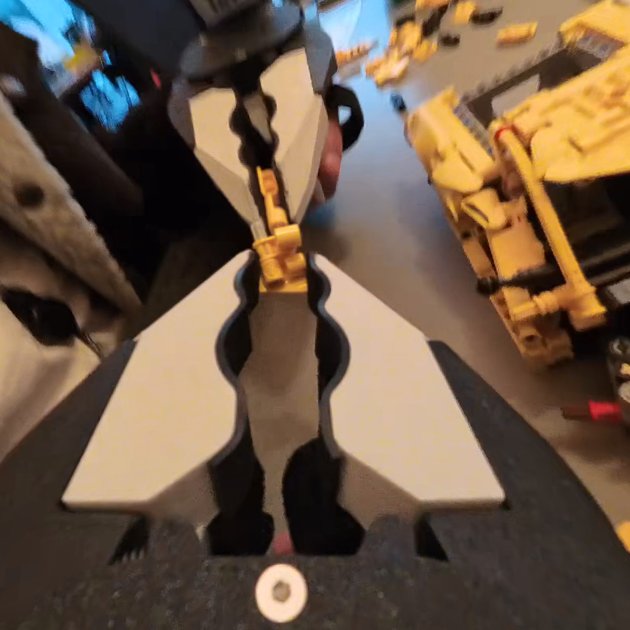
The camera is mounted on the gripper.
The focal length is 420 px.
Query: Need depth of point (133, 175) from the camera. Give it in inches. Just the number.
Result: 14.3
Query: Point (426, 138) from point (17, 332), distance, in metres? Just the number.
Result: 0.260
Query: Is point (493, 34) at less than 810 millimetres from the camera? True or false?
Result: true
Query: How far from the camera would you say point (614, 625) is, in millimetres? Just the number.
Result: 54
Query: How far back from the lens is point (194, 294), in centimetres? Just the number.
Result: 11.0
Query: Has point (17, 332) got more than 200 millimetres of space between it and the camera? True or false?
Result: true
